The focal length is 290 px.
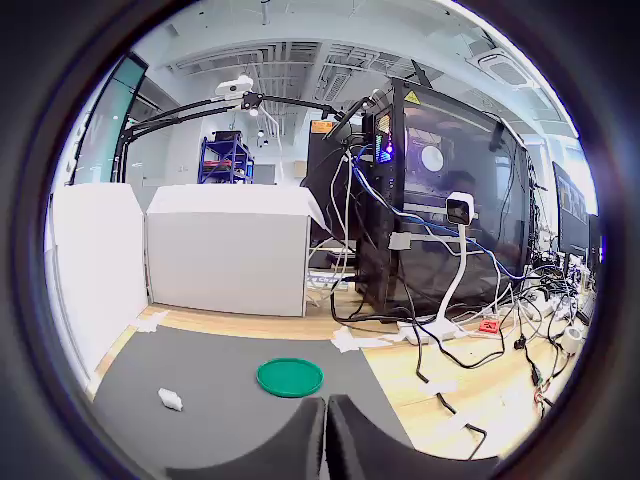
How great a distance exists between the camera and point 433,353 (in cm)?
38.9

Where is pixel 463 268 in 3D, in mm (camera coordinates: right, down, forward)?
(268, 39, 478)

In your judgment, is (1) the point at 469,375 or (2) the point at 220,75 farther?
(2) the point at 220,75

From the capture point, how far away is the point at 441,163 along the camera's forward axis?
479 mm

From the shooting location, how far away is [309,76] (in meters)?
3.37

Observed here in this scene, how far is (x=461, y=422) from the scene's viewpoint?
20.4cm

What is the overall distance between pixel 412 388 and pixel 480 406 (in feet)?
0.38

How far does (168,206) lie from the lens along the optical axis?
46.3 centimetres

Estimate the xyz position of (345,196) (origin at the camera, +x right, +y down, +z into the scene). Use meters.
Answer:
(0.050, -0.114, 0.624)

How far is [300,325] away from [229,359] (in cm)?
17.4

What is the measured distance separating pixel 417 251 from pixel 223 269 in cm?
36.1

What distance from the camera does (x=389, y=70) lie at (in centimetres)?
299.3

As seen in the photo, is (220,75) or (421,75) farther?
(220,75)

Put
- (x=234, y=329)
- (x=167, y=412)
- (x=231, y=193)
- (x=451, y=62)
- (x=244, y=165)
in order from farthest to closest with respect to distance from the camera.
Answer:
1. (x=244, y=165)
2. (x=451, y=62)
3. (x=231, y=193)
4. (x=234, y=329)
5. (x=167, y=412)

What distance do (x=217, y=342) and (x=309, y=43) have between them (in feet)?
11.21

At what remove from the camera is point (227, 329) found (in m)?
0.45

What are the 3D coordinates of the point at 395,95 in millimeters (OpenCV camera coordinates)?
(136, -288, 436)

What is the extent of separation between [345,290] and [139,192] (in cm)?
446.6

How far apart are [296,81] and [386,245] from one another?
14.551ft

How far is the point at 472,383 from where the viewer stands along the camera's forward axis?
283 millimetres

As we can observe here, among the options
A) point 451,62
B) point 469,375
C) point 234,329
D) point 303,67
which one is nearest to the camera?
point 469,375

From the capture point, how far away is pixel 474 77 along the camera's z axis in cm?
219.6

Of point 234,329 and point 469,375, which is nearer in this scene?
point 469,375
